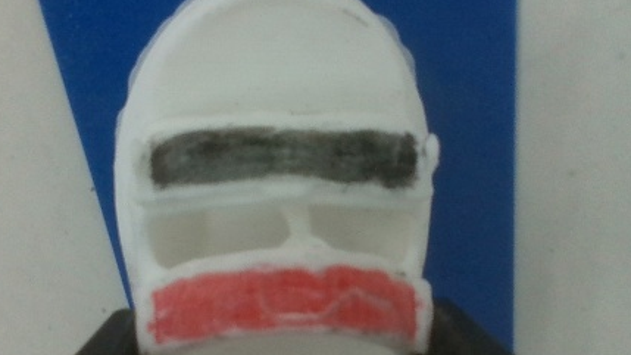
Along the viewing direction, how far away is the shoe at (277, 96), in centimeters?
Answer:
9.4 centimeters or so.
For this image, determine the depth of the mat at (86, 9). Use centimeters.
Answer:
13.5 centimeters or so.
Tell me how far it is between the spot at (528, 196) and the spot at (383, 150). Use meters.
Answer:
Around 0.075 meters, point to point.
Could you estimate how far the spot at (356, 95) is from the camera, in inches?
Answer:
About 3.8 inches from the camera.
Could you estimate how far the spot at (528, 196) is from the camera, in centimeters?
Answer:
Depth: 15.8 centimeters.
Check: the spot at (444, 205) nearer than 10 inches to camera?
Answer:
yes
